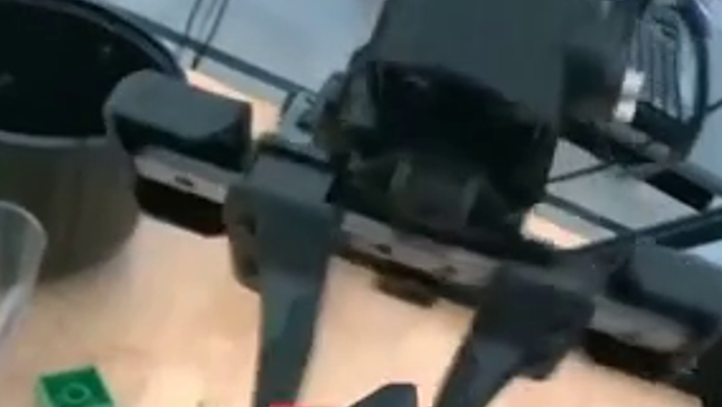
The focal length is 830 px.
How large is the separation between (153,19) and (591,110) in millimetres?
2558

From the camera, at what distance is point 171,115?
0.24 m

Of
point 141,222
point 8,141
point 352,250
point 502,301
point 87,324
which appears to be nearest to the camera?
point 502,301

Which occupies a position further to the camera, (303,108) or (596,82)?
(303,108)

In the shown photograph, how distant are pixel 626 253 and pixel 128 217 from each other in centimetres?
41.4

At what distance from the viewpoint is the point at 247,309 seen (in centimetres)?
61.6

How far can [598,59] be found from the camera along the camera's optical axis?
190mm

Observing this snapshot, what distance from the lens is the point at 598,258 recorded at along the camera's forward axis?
0.741 feet

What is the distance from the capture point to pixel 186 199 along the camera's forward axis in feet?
0.86

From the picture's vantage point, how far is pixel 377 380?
1.956ft

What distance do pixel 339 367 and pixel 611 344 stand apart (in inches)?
14.29

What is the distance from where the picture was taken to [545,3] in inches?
7.59

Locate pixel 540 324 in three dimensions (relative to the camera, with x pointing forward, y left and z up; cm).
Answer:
(21.6, -4.8, -3.2)

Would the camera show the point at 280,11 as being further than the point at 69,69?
Yes

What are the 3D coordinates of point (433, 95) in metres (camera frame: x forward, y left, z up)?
(0.210, -0.019, 0.027)

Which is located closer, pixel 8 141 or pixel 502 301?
pixel 502 301

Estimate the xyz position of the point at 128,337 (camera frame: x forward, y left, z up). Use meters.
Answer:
(0.565, 0.147, -0.087)

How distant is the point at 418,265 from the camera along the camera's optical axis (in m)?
0.25

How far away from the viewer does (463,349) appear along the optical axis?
22.0 centimetres

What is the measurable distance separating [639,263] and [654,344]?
0.03 meters

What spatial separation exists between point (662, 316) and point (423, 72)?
0.10 meters

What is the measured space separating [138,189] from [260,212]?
0.184ft

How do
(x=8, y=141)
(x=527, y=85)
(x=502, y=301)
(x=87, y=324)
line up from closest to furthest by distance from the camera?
(x=527, y=85) → (x=502, y=301) → (x=8, y=141) → (x=87, y=324)
